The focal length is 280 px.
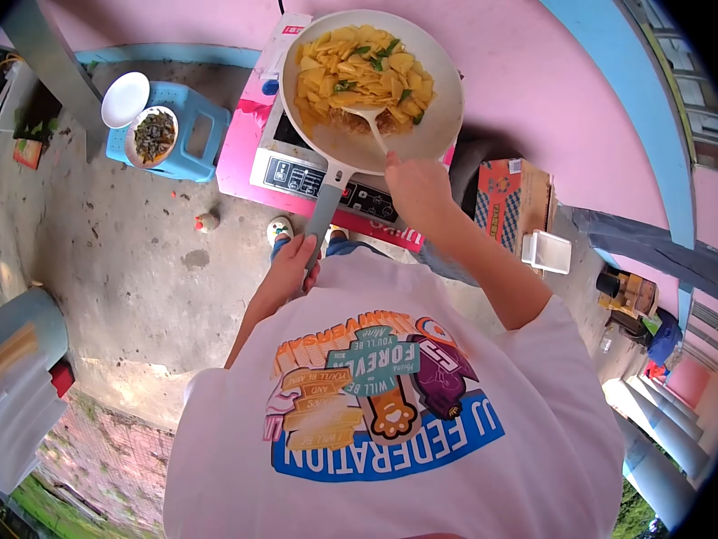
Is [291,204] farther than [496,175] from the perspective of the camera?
No

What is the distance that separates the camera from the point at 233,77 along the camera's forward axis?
39.52 inches

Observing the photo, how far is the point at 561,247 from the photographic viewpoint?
77.3cm

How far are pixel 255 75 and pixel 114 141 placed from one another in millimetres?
575

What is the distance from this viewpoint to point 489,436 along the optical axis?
153 millimetres

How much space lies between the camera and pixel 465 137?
938mm

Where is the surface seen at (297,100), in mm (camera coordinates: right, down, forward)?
(-101, -297, 411)

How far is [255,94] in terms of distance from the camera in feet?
1.648

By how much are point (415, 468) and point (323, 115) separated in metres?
0.525

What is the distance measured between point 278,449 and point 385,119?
559mm

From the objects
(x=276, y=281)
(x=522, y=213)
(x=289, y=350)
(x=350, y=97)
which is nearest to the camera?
(x=289, y=350)

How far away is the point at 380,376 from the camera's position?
0.739 ft

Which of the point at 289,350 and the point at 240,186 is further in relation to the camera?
the point at 240,186

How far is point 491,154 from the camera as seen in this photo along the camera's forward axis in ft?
3.282

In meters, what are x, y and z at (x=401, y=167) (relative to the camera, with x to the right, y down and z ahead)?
(0.052, -0.120, 0.310)

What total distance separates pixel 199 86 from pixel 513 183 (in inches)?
57.85

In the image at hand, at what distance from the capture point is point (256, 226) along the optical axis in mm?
1266

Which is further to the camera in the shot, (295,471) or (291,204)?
(291,204)

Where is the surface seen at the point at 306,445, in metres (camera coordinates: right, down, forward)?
(-0.037, 0.132, 0.174)

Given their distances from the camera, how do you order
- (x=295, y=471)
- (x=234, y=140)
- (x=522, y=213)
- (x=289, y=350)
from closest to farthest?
1. (x=295, y=471)
2. (x=289, y=350)
3. (x=234, y=140)
4. (x=522, y=213)

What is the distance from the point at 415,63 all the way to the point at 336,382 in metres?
0.574

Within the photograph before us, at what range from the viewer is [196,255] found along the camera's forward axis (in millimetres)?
1226

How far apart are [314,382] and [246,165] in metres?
0.515
